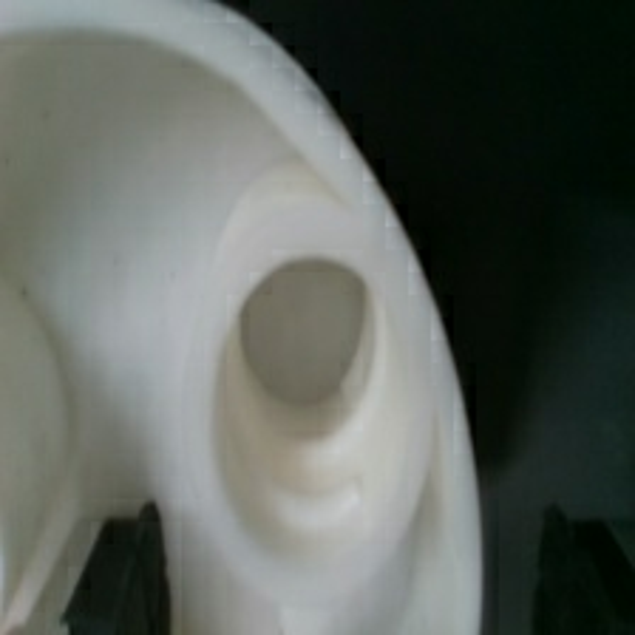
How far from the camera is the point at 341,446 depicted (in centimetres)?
7.5

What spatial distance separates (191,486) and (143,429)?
0.034ft

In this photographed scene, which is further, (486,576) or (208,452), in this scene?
(486,576)

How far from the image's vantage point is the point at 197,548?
0.085 m

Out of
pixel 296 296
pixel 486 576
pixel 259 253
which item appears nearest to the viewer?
pixel 259 253

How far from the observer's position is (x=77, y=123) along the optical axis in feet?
0.231

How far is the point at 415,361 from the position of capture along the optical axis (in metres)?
0.061

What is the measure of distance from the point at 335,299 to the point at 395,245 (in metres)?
0.025

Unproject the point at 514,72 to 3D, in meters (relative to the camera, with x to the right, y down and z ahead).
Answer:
(0.035, -0.024, 0.081)

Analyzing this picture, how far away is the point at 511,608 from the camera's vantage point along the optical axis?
10.3cm

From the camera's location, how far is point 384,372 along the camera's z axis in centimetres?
7.3

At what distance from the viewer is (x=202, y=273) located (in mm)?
75

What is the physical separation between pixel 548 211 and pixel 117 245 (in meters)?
0.079

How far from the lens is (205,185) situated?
0.073 meters

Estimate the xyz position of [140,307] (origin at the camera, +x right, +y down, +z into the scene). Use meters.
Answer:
(-0.031, 0.000, 0.076)

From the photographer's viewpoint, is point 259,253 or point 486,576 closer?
point 259,253

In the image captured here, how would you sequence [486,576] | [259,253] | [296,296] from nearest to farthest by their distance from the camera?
[259,253]
[296,296]
[486,576]

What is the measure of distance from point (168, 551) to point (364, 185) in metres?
0.056

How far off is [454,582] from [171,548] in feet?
0.169

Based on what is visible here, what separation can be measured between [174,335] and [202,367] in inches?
0.69

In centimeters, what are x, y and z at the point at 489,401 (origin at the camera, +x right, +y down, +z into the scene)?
(3.5, 1.0, 9.3)

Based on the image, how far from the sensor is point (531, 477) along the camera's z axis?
3.84 inches
